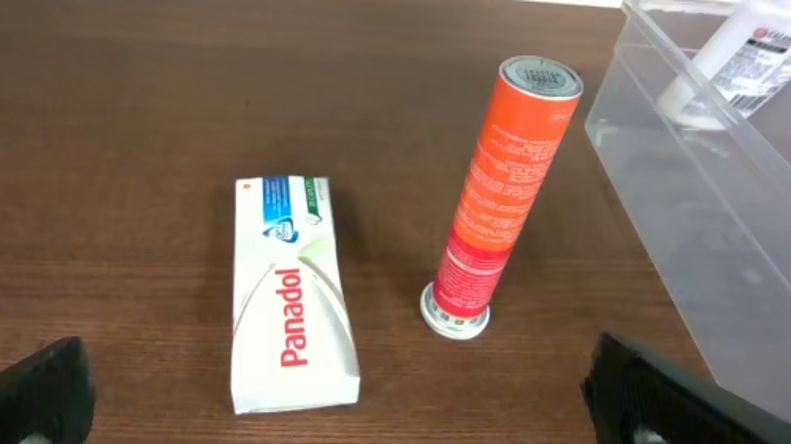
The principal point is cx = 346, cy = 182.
Question: Hey, could you tell me where the white Calamol bottle sits relative to the gripper camera? Give me x, y, z in cm, with the axes defined as x right, y down, z forward.
Answer: 26.7, -9.6, 30.5

